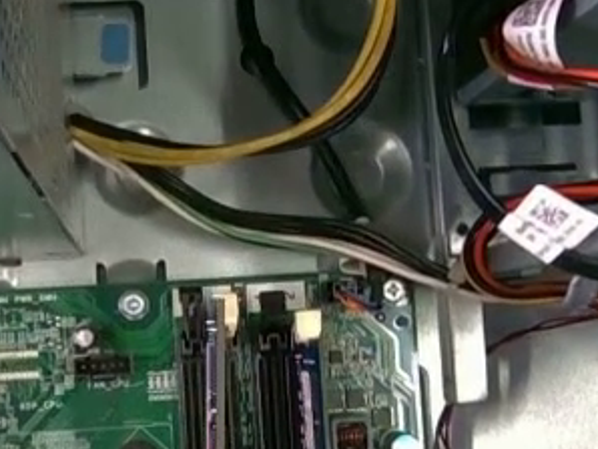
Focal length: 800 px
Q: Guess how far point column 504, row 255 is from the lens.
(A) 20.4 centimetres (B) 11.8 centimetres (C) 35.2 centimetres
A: A
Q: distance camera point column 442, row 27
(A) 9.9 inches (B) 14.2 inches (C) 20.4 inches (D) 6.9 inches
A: A
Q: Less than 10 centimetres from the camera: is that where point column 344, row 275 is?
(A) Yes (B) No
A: B
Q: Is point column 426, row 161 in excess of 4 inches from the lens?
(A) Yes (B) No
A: A
